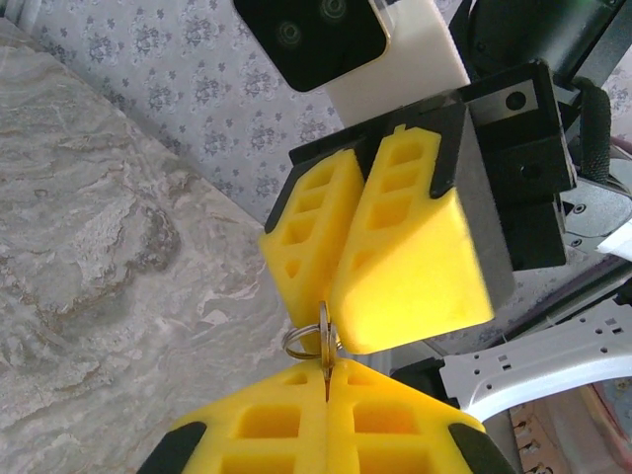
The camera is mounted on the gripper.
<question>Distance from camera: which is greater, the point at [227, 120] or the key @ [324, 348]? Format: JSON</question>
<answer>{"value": "point at [227, 120]"}</answer>
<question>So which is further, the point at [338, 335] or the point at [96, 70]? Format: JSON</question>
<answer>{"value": "point at [96, 70]"}</answer>
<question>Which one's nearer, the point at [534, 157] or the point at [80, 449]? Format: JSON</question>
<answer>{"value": "point at [534, 157]"}</answer>
